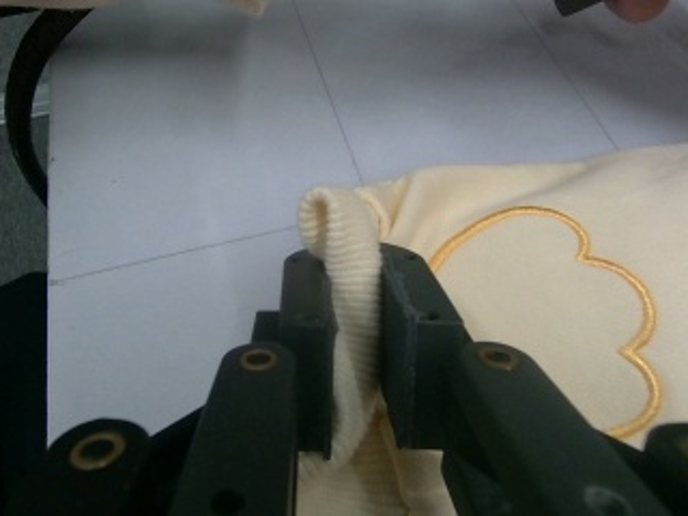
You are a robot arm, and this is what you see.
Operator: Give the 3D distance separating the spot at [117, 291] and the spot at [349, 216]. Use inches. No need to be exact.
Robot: roughly 3 in
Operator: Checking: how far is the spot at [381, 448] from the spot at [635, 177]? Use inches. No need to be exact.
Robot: roughly 5 in
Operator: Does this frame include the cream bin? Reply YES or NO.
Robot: NO
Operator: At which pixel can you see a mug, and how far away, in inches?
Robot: I can't see the mug here.
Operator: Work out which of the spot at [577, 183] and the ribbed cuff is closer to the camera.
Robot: the ribbed cuff
